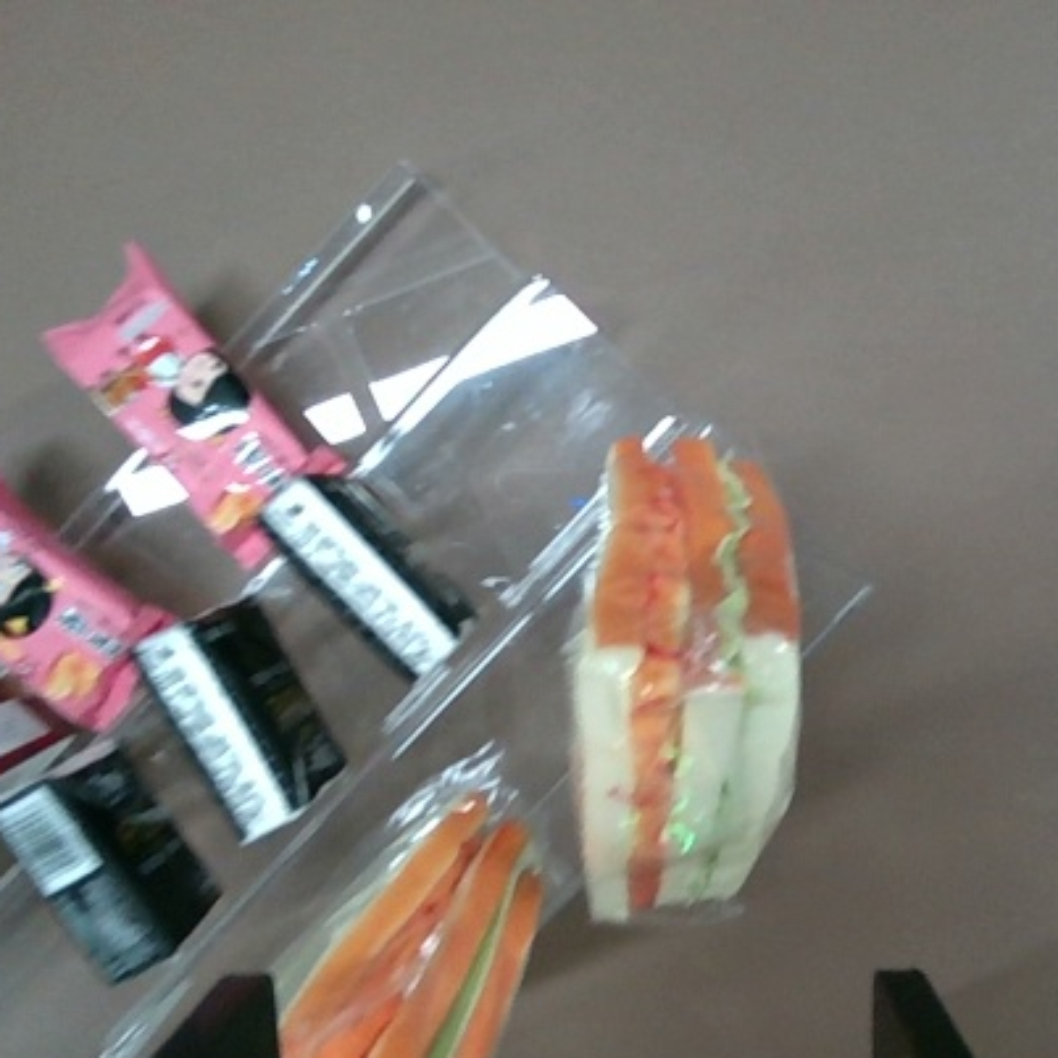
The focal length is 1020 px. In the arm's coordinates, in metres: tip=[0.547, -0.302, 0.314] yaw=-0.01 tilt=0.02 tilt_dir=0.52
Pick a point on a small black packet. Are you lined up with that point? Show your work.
Small black packet: at (96, 843)
Spot straight below the gripper: (605, 796)
Offset right in the image ≈ -0.171 m
Offset up in the image ≈ -0.034 m
Image right, in the arm's axes = (cos(yaw), sin(yaw)) = (cos(-0.01), sin(-0.01)) = (1.000, -0.010)
Image up, in the arm's axes = (-sin(yaw), cos(yaw)) = (0.010, 1.000)
Move = offset right * image right + offset up * image up = -0.171 * (1.000, -0.010) + (-0.034) * (0.010, 1.000) = (-0.171, -0.032) m
Goal = tip + move = (0.547, -0.302) + (-0.171, -0.032) = (0.376, -0.334) m
Distance to move = sqrt((-0.171)^2 + (-0.032)^2) = 0.174 m
Lined up (within 0.02 m)? 0.174 >= 0.02, so no
